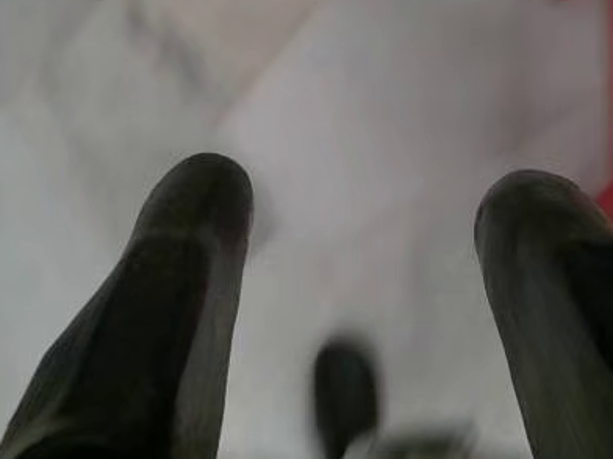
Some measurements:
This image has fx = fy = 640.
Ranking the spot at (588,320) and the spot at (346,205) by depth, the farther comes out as the spot at (346,205).
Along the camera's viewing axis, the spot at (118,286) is 2.8 inches out.
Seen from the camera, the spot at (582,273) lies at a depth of 2.8 inches.
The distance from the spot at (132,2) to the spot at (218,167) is 26.8 inches.
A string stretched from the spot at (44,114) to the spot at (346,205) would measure 13.6 inches.
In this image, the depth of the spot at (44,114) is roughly 27.3 inches.
